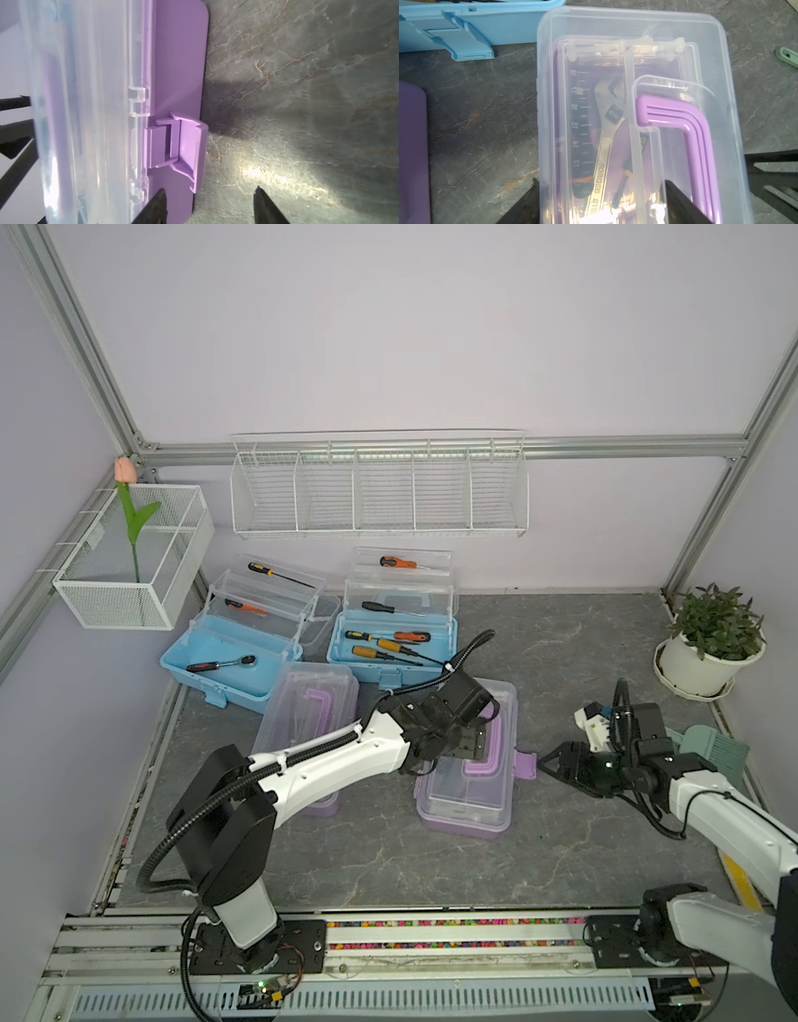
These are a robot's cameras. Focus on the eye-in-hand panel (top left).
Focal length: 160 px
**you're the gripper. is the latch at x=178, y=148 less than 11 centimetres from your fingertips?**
Yes.

